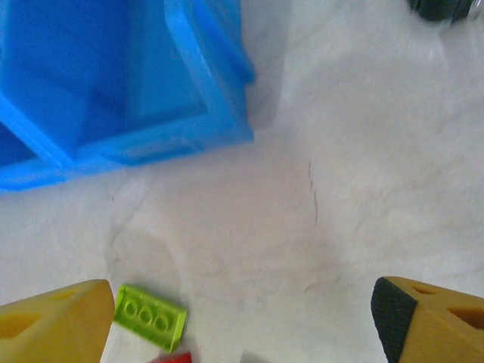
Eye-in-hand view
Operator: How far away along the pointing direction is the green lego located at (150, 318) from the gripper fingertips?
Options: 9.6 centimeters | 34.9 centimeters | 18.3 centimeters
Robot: 9.6 centimeters
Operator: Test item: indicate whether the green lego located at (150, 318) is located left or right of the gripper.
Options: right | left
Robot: left
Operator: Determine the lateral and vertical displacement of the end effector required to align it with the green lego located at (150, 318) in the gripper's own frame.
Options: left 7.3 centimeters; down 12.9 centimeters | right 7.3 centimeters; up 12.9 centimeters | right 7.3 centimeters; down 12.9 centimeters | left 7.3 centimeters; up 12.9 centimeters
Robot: left 7.3 centimeters; down 12.9 centimeters
